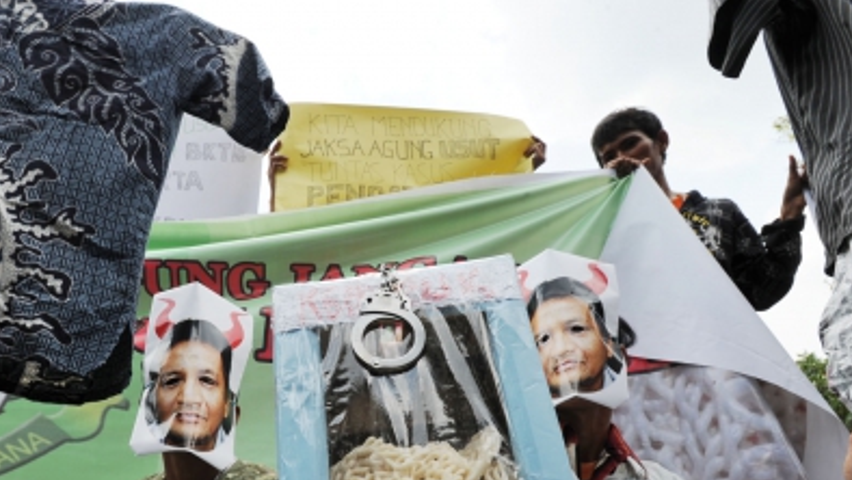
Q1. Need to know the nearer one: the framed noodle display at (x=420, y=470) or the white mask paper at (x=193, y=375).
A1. The framed noodle display

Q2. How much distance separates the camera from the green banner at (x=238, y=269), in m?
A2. Approx. 3.402 meters

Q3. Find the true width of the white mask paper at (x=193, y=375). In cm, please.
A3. Approx. 16.2 centimeters

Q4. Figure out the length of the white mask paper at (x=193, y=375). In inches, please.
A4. Approx. 10.8 inches

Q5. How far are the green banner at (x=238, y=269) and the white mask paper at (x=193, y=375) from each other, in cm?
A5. Approx. 112.0 centimeters

